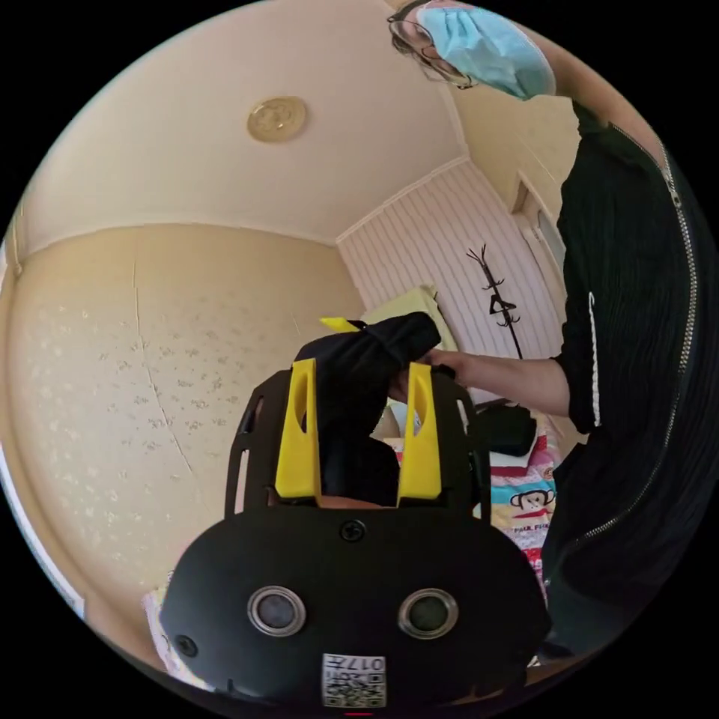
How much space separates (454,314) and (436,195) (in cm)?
136.2

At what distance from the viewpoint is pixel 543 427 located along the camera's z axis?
74.1 centimetres

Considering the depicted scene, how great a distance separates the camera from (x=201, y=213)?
1.085 meters

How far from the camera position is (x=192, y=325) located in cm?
103.8

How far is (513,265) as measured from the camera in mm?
1590

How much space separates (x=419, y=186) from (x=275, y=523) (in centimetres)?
282.6

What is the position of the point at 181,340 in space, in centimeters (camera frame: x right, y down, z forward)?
(-107.9, -15.9, 96.9)

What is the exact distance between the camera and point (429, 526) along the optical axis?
0.046 meters

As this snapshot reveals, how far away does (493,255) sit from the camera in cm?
166.4

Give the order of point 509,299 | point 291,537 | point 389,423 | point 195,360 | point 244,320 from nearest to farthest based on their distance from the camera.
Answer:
point 291,537 → point 195,360 → point 244,320 → point 509,299 → point 389,423

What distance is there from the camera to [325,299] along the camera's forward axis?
2.064 m

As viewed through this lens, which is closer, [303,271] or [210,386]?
[210,386]

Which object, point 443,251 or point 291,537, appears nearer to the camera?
point 291,537

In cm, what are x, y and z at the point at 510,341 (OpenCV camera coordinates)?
(146.2, -26.0, 179.5)

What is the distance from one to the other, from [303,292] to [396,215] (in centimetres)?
142.2

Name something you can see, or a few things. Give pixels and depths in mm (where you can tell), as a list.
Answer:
- dark folded garment [505, 431]: 659 mm
- coat rack [498, 303]: 1720 mm
- black zip jacket [636, 374]
- bright cartoon-print bedsheet [535, 502]
- black pants [367, 367]

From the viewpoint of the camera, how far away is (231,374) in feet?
3.864

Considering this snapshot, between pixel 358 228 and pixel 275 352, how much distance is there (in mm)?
1915
